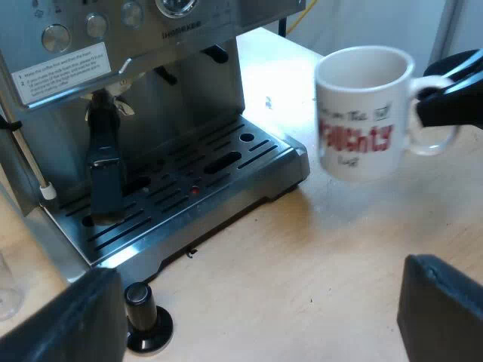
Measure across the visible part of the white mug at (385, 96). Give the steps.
Real size: about 11.1 cm
Edges: (383, 46), (390, 173)
Apparent size = sqrt((390 - 383)^2 + (173 - 46)^2) = 127 px
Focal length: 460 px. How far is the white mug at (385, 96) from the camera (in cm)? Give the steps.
Depth = focal length * real size / apparent size = 460 * 11.1 / 127 = 40.2 cm
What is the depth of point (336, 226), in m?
0.555
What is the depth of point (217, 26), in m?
0.400
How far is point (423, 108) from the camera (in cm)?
37.5
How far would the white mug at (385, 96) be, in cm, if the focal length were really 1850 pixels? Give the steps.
Depth = focal length * real size / apparent size = 1850 * 11.1 / 127 = 161.7 cm
